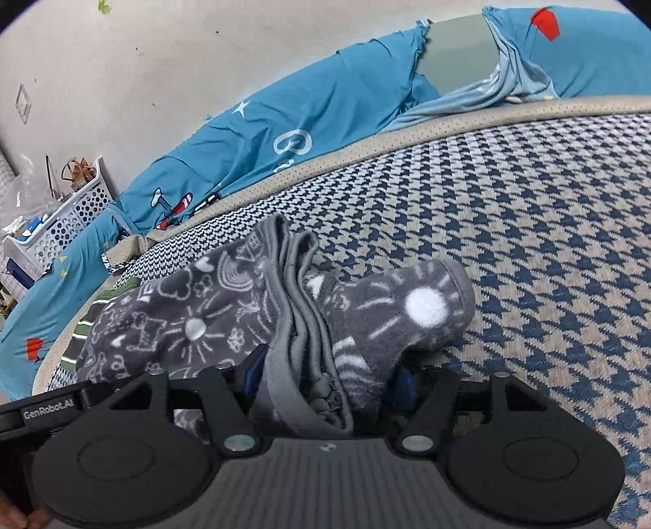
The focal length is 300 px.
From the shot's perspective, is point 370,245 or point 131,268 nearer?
point 370,245

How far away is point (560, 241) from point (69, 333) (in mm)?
848

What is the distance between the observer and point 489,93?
312 mm

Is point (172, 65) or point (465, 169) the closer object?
point (465, 169)

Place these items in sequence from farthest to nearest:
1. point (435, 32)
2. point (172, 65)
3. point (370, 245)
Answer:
point (172, 65)
point (435, 32)
point (370, 245)

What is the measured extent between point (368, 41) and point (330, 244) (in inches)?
13.92

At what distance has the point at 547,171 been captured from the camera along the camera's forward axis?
0.721ft

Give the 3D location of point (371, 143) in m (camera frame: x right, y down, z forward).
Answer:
(0.066, -0.203, 0.413)

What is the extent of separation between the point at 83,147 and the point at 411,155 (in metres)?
1.055

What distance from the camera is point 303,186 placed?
456 millimetres

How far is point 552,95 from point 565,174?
0.203m

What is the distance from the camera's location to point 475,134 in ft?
1.085

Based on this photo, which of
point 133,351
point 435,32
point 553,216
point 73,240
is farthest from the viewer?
point 73,240

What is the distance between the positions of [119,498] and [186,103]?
760mm

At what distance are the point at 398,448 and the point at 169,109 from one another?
2.641 feet

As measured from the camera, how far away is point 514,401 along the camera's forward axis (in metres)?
0.071

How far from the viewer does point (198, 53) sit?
47.1 cm

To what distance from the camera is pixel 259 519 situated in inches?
1.44

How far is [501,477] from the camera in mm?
41

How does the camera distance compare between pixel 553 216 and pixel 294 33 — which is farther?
pixel 294 33

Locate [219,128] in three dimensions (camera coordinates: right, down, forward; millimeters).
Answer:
(-210, -298, 510)

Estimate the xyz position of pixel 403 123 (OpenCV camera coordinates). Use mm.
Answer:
(111, -229, 389)

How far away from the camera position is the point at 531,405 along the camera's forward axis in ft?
0.214
